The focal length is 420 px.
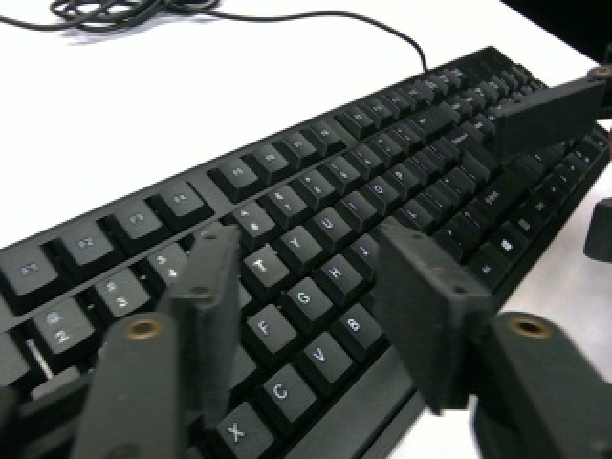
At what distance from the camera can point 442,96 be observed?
0.912 feet

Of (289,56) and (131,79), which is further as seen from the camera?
(289,56)

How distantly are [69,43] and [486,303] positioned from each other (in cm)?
25.0

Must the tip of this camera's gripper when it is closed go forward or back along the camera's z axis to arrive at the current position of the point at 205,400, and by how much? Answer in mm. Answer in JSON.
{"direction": "back", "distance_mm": 37}

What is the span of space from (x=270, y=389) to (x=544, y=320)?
85mm

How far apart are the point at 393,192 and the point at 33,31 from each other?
214 mm

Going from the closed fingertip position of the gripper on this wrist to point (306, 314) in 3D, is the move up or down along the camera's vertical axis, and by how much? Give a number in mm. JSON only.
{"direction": "down", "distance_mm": 23}

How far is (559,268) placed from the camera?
24.5cm

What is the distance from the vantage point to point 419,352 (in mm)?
83

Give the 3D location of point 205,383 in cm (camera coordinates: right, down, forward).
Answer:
(-1.9, 2.8, 7.5)

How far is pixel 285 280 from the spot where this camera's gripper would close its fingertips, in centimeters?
4.4

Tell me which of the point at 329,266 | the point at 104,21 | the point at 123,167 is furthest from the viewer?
the point at 104,21

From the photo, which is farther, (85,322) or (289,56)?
(289,56)

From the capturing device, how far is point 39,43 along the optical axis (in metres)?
0.214

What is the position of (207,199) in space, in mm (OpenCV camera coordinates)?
(-40, -12, 166)

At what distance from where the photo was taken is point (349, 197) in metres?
0.189

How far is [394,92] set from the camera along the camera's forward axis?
0.255 metres

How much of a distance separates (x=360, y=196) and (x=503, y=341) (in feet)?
0.430

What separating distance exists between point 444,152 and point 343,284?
11.7 centimetres

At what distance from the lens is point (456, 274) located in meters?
0.080

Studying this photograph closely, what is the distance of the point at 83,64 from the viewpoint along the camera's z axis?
21.6cm

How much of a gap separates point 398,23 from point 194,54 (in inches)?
8.08

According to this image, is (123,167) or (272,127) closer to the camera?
(123,167)

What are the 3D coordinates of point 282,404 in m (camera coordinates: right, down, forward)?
(-0.008, 0.054, 0.128)

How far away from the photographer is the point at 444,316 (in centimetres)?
7.3

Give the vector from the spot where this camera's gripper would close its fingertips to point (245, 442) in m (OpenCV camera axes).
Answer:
(-0.019, 0.054, 0.004)

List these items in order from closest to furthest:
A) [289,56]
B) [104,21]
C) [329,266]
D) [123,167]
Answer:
[329,266] < [123,167] < [104,21] < [289,56]
